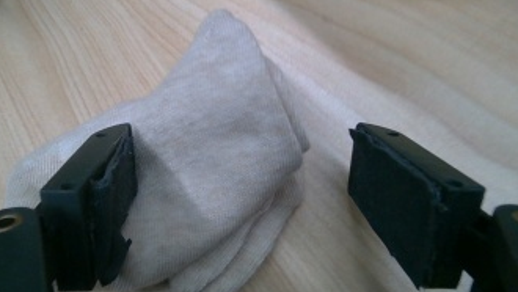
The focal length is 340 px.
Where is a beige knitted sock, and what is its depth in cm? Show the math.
Location: (222, 143)
Edge pixels: (119, 105), (250, 275)
Size in the image = sqrt((250 - 119)^2 + (275 - 105)^2) = 215 px
Physical size ≈ 6.0 cm
Distance from the camera = focal length * physical size / size in the image = 340 * 6.0 / 215 = 9.5 cm
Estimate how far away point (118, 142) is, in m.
0.080
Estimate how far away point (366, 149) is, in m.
0.084
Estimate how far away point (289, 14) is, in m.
0.142
